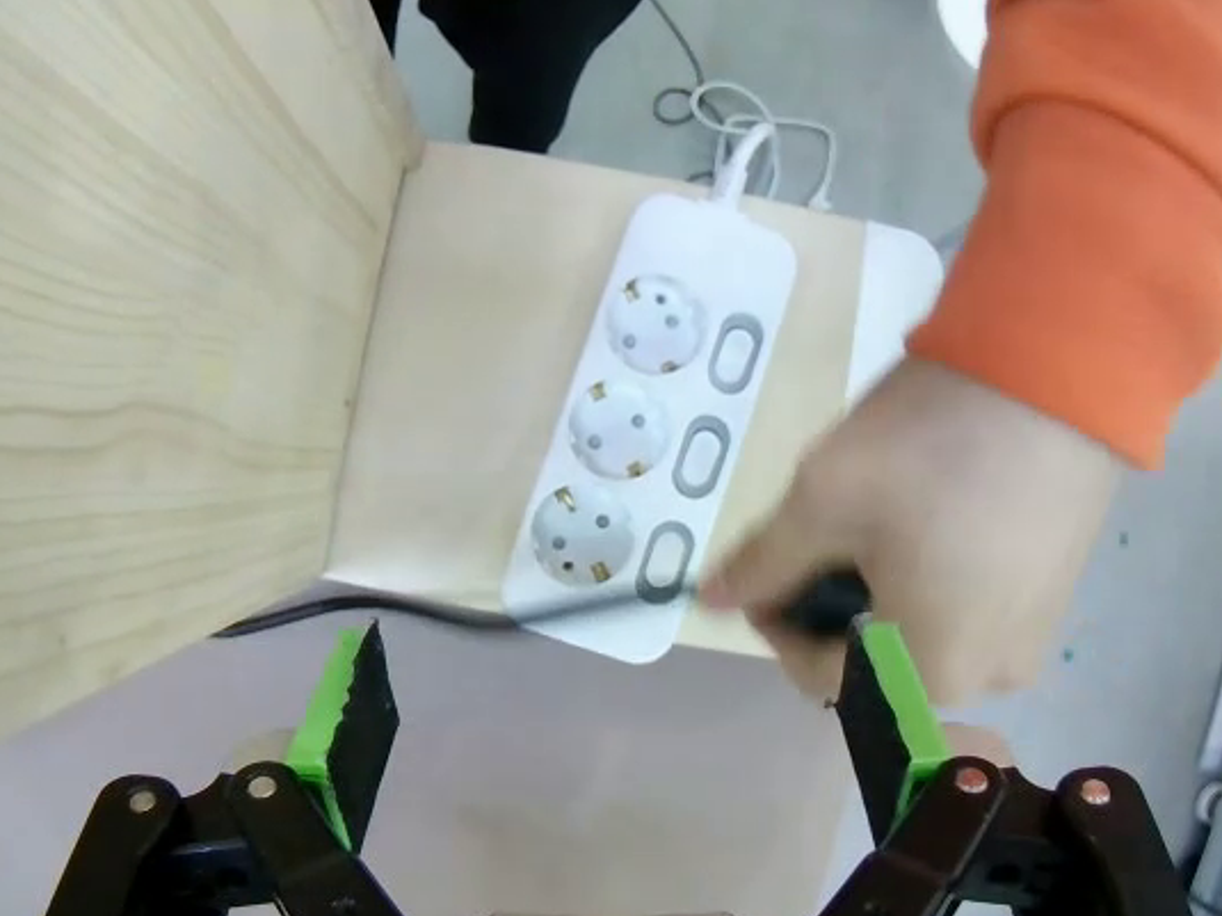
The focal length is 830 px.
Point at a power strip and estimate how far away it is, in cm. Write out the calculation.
Pixel: (647, 423)
Edges: (577, 645), (729, 207)
Size in the image = sqrt((729 - 577)**2 + (645 - 207)**2) = 464 px
Real size ~ 17.8 cm
Depth = focal length * real size / size in the image = 830 * 17.8 / 464 = 31.8 cm
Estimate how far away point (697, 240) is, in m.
0.315
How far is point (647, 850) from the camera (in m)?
0.388
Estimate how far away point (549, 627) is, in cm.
30.1
